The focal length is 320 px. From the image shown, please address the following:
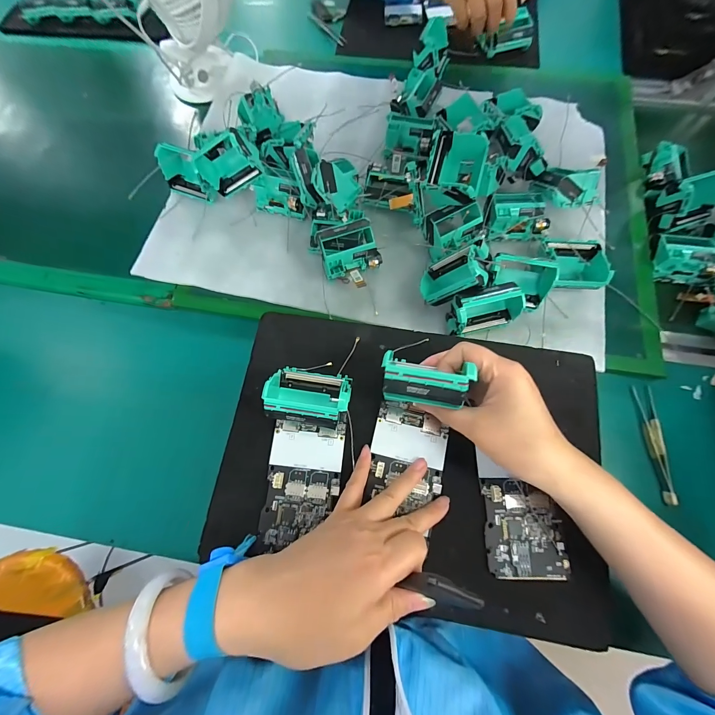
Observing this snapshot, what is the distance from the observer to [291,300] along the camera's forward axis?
0.402m

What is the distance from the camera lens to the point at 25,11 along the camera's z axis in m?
0.546

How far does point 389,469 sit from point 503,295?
20.5 cm

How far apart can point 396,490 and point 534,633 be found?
0.153 m

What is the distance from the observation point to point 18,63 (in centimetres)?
60.8

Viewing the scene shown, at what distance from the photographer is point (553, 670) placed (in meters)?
0.316

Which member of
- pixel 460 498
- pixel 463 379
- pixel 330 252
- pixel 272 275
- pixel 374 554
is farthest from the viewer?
pixel 272 275

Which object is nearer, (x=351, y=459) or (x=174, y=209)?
(x=351, y=459)

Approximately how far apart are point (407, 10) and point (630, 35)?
36.9 cm

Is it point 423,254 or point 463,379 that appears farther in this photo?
point 423,254

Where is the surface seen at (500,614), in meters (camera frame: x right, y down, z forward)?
(0.115, 0.206, 0.255)

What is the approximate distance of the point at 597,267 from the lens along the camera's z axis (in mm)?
364

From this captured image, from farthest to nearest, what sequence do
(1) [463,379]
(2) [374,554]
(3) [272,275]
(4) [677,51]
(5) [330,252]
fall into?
(4) [677,51], (3) [272,275], (5) [330,252], (1) [463,379], (2) [374,554]

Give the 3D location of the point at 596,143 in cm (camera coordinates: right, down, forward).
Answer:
(34.0, -30.5, 45.3)

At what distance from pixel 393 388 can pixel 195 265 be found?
1.081 ft

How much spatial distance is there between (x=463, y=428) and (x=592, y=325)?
9.86 inches

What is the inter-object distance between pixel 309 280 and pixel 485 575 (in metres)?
0.354

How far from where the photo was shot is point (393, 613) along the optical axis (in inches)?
8.33

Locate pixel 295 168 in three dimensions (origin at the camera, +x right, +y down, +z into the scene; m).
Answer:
(-0.077, -0.236, 0.397)

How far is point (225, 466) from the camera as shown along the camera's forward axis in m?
0.307

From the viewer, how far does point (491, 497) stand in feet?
0.911

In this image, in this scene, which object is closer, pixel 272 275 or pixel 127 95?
pixel 272 275

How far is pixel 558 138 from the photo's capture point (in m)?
0.425
